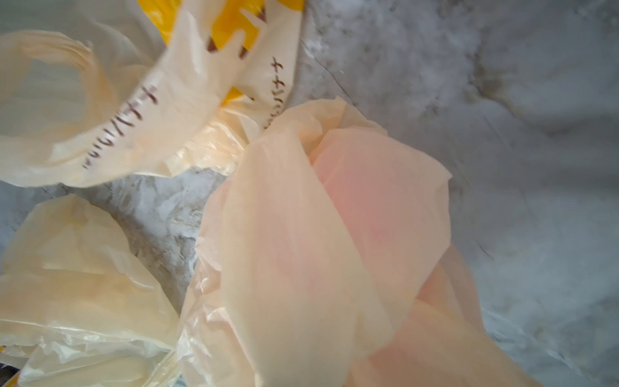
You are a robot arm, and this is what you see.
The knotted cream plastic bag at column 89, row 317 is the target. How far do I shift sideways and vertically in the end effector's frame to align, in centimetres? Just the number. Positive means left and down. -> (+22.4, +11.9)
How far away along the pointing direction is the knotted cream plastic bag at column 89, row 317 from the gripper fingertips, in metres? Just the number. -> 0.081
